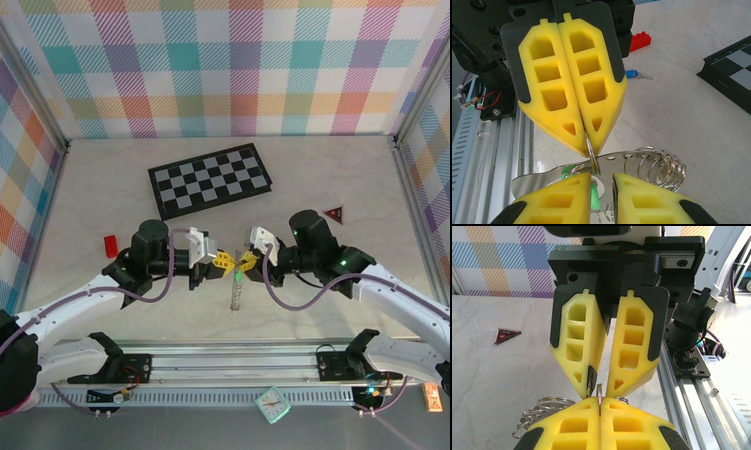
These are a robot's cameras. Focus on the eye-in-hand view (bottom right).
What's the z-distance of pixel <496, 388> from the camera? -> 0.348 m.
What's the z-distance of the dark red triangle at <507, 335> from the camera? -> 0.466 m.
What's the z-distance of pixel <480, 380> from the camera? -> 0.363 m.
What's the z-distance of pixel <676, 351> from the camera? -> 0.388 m.
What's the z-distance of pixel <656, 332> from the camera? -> 0.098 m.
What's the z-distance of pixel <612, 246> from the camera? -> 0.117 m.
